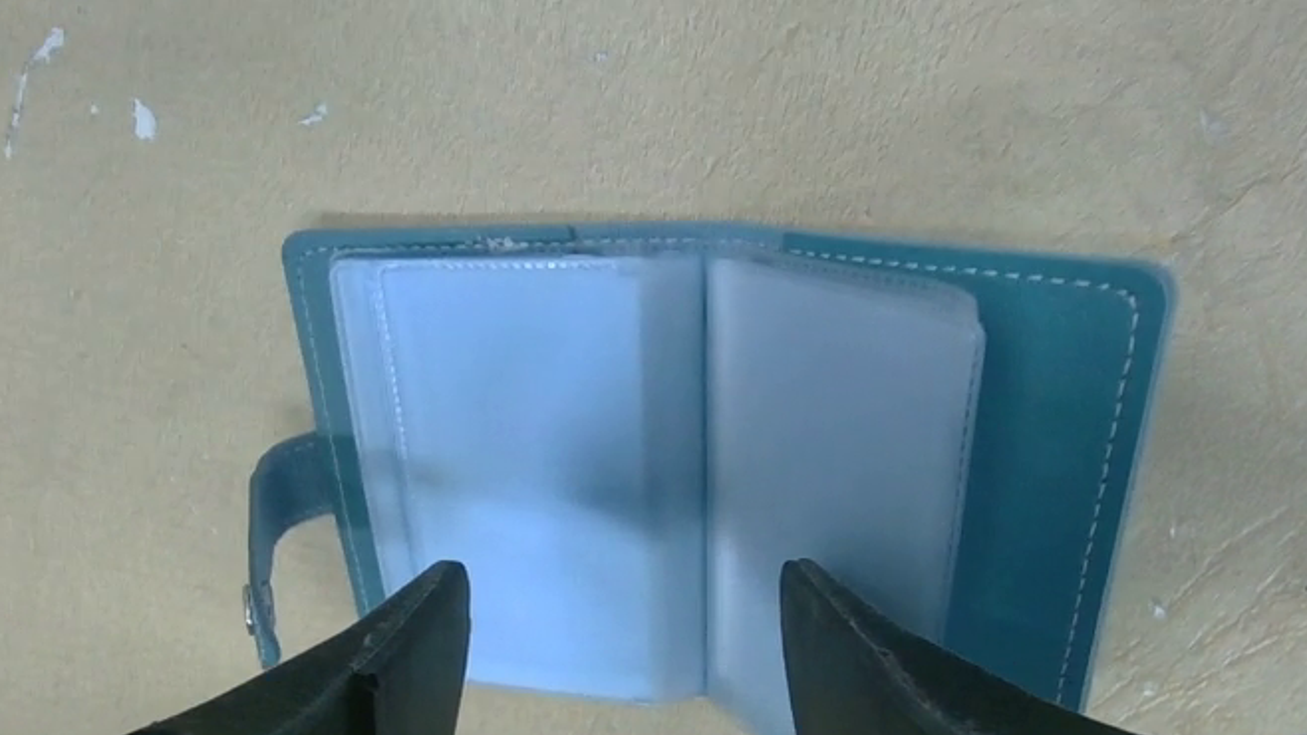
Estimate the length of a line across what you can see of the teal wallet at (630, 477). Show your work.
True size: about 17.2 cm
Edges: (283, 444), (1119, 524)
Size in the image = sqrt((1119 - 283)^2 + (524 - 444)^2) = 840 px
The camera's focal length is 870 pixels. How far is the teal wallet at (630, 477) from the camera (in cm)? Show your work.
Distance = focal length * true size / size in the image = 870 * 17.2 / 840 = 17.8 cm
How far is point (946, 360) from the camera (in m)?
0.142
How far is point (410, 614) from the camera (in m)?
0.114
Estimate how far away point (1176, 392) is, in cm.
15.3
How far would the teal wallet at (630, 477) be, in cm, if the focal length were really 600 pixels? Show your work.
Distance = focal length * true size / size in the image = 600 * 17.2 / 840 = 12.3 cm
